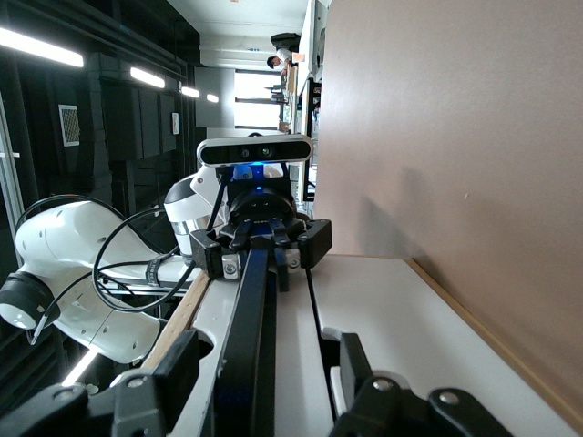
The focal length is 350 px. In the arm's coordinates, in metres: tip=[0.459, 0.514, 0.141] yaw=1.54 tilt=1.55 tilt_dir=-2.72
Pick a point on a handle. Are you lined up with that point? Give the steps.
Handle: pixel (247, 328)
Going straight down, the gripper lands at: (571, 353)
Gap right in the picture ≈ 0.014 m (measured parallel to the ground, though from here the point appears left of the landing spot)
Gap up in the picture ≈ -0.001 m
Picture right, in the arm's axes = (cos(yaw), sin(yaw)) = (cos(1.54), sin(1.54)) = (0.031, 1.000)
Picture up, in the arm's axes = (-sin(yaw), cos(yaw)) = (-1.000, 0.031)
Move = gap right · picture right + gap up · picture up = 0.014 · (0.031, 1.000) + (-0.001) · (-1.000, 0.031) = (0.001, 0.014) m
Target = tip + move = (0.459, 0.514) + (0.001, 0.014) = (0.460, 0.528) m
Length of the move = √(0.001² + 0.014²) = 0.014 m
Lined up (within 0.02 m)? 0.014 < 0.02, so yes
